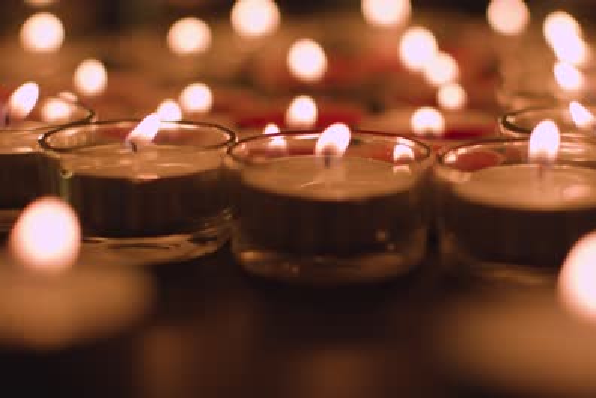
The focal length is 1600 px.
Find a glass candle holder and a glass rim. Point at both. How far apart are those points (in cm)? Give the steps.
Glass candle holder: at (532, 201), depth ~ 35.3 cm
Glass rim: at (134, 122), depth ~ 41.1 cm
Gap in the image plane ~ 9.7 cm
Depth gap = 41.1 - 35.3 = 5.8 cm
Straight-line distance = sqrt(gap in the image plane**2 + depth gap**2) = sqrt(9.7**2 + 5.8**2) = 11.3 cm
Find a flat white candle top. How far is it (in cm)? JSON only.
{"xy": [544, 187], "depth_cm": 36.5}
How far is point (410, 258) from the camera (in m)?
0.364
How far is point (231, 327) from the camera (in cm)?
34.3
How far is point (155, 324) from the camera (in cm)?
34.4
